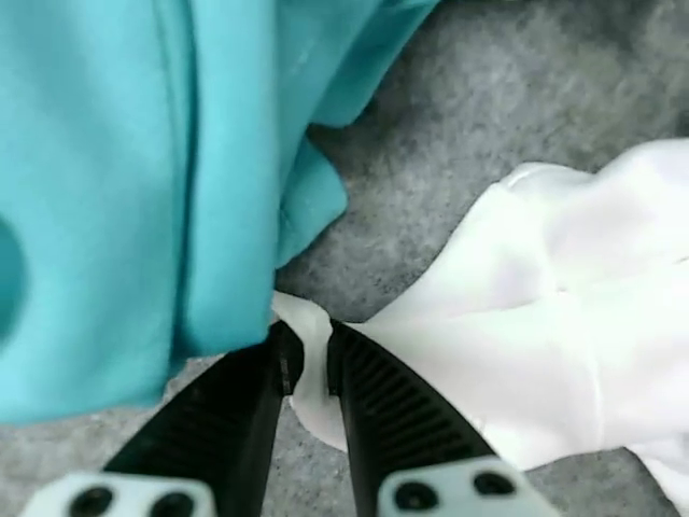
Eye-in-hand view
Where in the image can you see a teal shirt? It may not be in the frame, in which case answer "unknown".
x=128, y=193
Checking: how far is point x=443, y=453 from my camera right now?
about 3.2 inches
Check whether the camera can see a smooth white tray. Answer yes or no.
no
